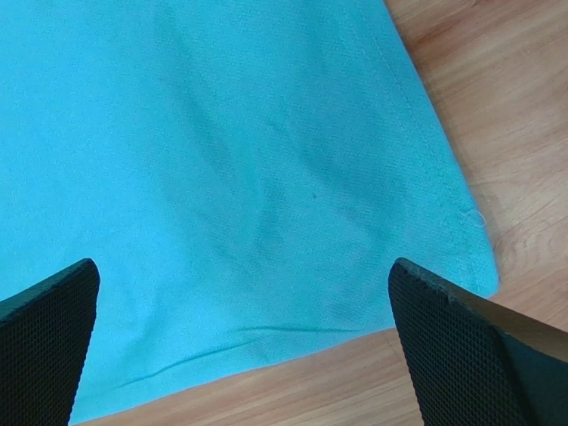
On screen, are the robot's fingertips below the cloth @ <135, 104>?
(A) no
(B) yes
B
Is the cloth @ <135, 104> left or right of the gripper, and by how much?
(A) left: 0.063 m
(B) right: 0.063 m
A
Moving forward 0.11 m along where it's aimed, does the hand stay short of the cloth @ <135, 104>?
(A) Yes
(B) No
A
